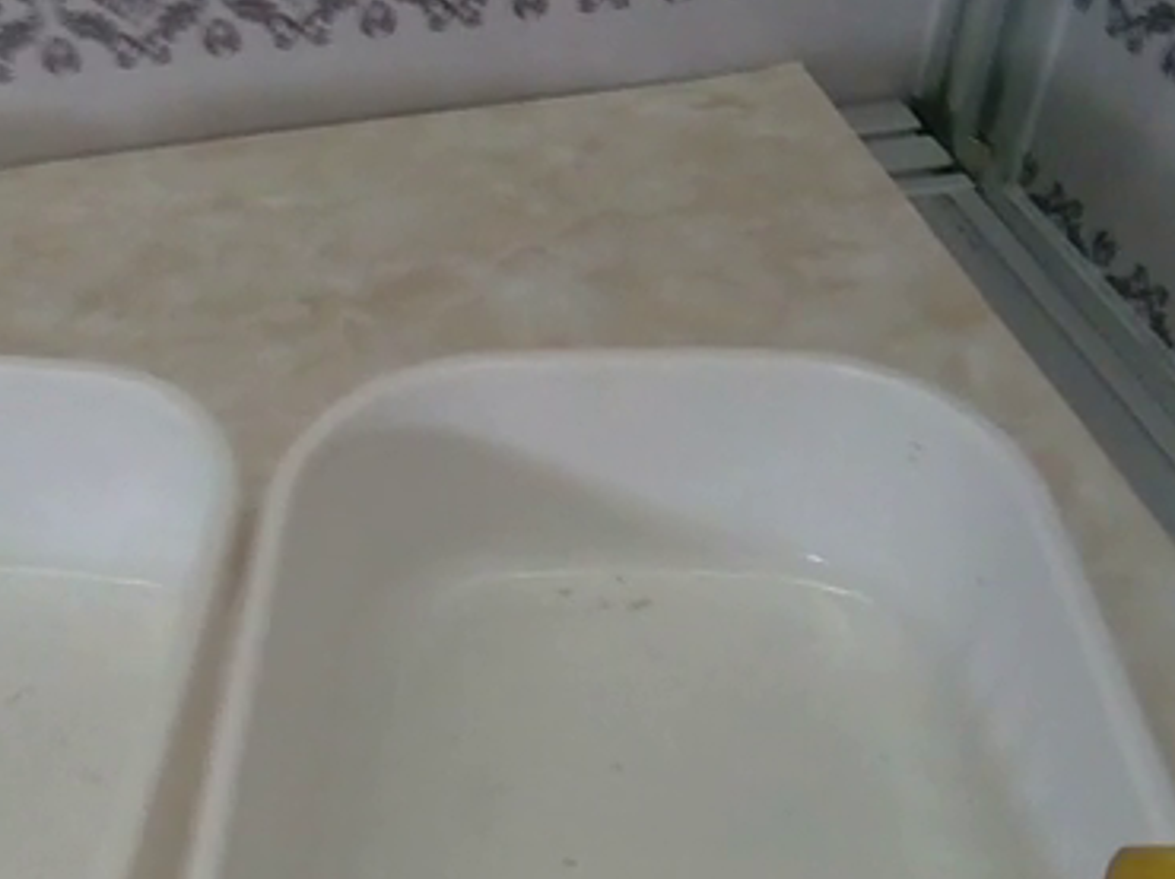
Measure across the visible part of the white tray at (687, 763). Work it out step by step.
Physical size ≈ 16.2 cm
Opposite edges: (214, 771), (1163, 771)
Size in pixels = 1163 - 214 = 949 px
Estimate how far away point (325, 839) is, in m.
0.269
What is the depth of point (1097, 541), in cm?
33.2
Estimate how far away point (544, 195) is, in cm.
46.1
